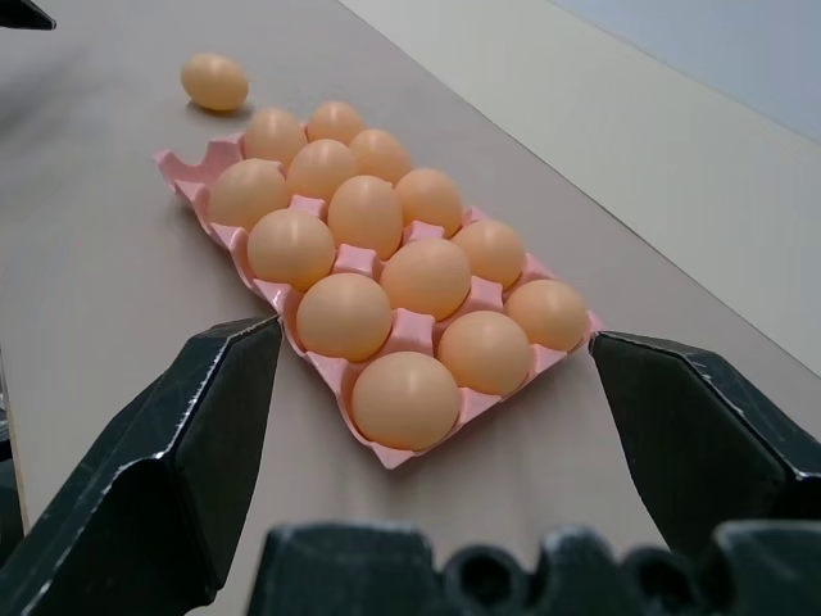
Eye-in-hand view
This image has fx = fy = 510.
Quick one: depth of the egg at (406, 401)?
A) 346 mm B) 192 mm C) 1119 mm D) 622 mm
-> B
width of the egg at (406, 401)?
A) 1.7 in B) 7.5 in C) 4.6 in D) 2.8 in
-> A
